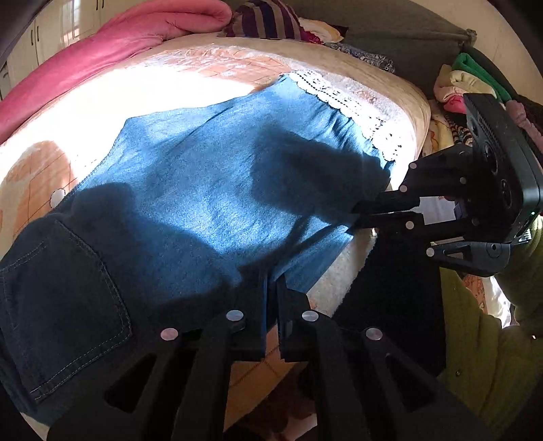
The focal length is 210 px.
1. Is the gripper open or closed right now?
The gripper looks closed, with its black fingertips meeting at the blue fabric.
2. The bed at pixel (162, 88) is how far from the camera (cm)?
26.1 cm
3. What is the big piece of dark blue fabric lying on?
It is lying on the bed, over a patterned sheet.
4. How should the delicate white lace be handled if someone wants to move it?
Lift it gently without tugging, so the openwork doesn't snag or tear.
